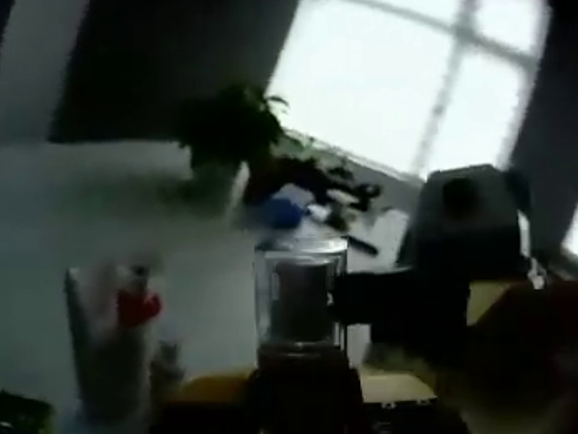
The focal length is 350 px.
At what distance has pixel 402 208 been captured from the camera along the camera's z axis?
2055mm

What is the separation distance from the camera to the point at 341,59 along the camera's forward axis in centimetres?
217.9

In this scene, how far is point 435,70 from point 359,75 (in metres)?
0.508

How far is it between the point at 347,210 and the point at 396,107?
1102mm

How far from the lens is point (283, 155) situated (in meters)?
1.160

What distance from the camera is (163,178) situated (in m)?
1.058

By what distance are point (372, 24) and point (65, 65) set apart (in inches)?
97.52

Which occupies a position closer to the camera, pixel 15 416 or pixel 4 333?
pixel 15 416

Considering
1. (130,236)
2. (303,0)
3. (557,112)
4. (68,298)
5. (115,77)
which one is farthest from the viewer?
(115,77)

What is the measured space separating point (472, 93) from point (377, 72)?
0.635 metres

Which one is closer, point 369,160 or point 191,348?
point 191,348

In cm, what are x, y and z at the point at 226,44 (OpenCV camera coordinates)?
(-47.1, -130.9, 241.9)

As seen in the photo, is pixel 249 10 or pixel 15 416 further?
pixel 249 10

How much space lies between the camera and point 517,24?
1.703 m

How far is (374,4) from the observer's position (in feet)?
6.643

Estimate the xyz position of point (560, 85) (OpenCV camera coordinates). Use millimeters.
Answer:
(1772, -860, 1676)

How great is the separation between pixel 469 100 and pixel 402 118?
462mm

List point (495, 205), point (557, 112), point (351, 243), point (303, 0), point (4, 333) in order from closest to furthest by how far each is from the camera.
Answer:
point (495, 205), point (4, 333), point (351, 243), point (557, 112), point (303, 0)

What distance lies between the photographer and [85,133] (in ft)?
9.355

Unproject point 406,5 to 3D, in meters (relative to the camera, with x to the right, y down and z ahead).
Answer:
(0.780, -1.406, 1.954)

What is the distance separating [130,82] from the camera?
2.699 metres

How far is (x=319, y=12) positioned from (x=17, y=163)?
6.985 ft

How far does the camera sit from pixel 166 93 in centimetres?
264.1
